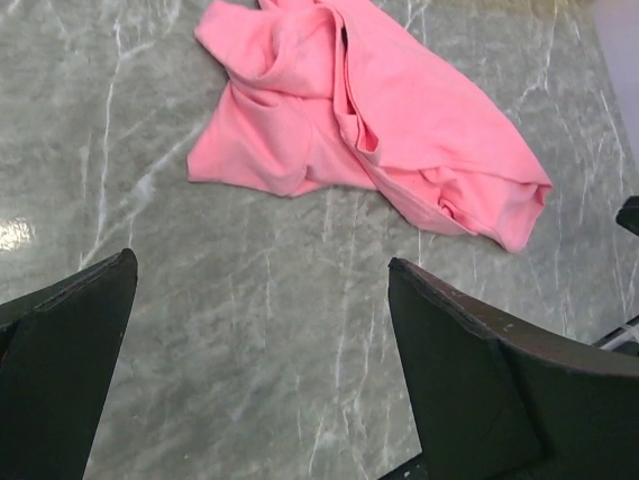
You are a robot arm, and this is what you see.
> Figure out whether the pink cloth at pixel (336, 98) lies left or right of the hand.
Right.
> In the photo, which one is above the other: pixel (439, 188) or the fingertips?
Pixel (439, 188).
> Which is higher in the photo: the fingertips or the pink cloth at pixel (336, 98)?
The pink cloth at pixel (336, 98).
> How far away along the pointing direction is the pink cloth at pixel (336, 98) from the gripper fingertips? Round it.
About 21 centimeters.
